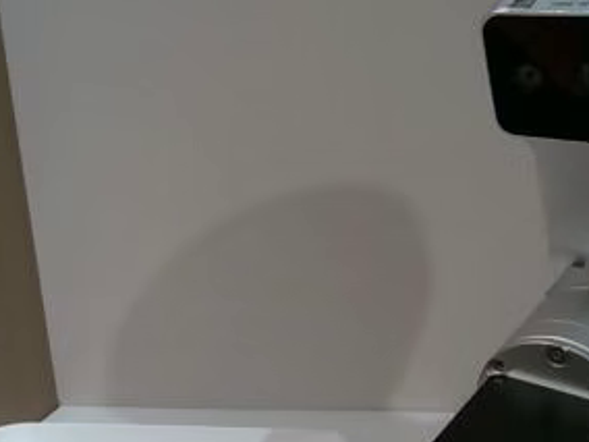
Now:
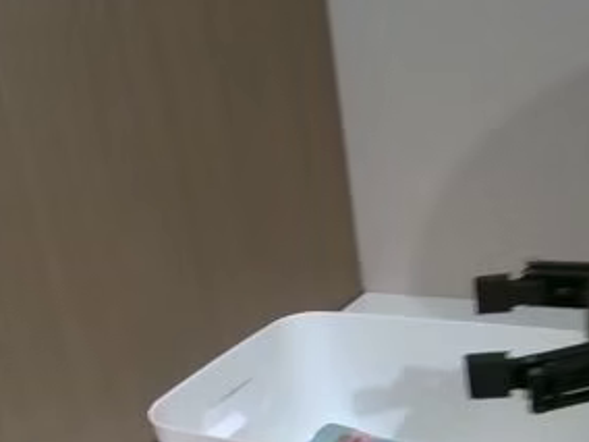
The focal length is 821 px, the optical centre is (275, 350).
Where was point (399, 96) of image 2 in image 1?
[89, 219]
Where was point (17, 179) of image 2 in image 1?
out of view
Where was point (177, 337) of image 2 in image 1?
out of view
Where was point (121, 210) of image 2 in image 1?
out of view
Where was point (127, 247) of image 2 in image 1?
out of view
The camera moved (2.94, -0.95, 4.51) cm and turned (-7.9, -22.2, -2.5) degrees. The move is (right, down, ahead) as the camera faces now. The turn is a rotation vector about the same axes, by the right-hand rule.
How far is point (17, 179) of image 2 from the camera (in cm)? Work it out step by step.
Match in image 1: out of view, so can't triangulate
Estimated depth ≈ 58.4 cm
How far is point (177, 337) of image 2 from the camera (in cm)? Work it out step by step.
Match in image 1: out of view, so can't triangulate
Estimated depth ≈ 74.4 cm
